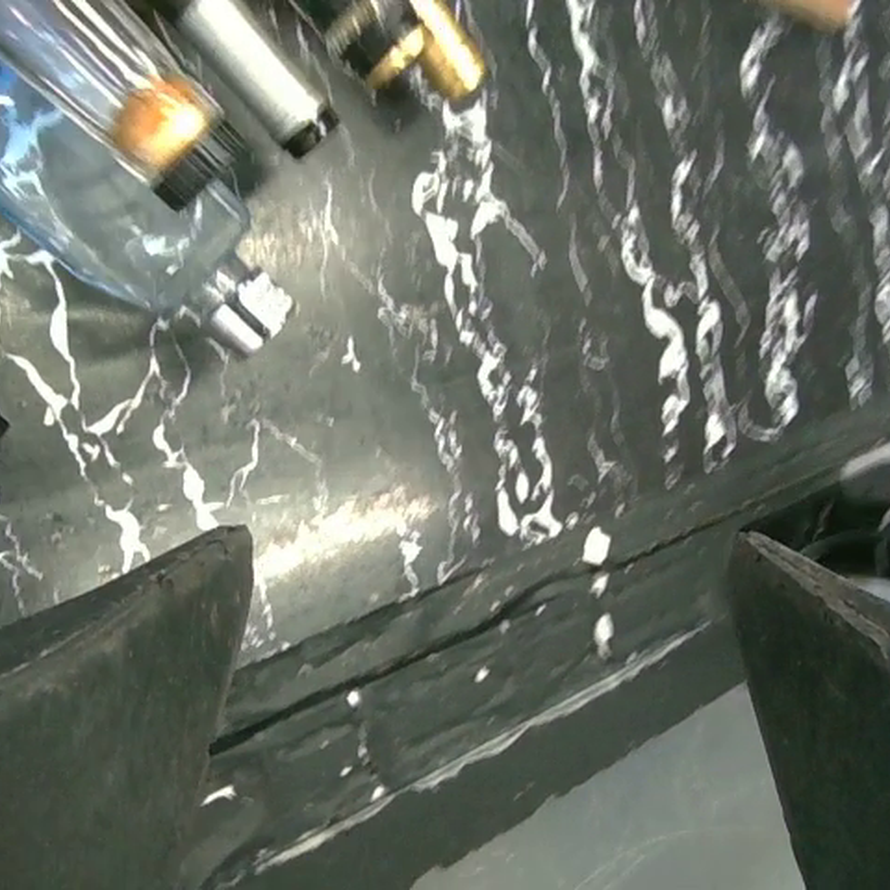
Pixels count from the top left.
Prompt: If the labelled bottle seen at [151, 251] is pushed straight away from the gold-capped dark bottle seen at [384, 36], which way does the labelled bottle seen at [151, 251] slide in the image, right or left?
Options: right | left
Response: left

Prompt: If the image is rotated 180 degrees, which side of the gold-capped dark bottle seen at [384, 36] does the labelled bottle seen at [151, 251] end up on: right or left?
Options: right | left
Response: right

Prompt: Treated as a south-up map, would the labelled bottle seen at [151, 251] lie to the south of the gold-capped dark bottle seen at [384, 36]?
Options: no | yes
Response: no

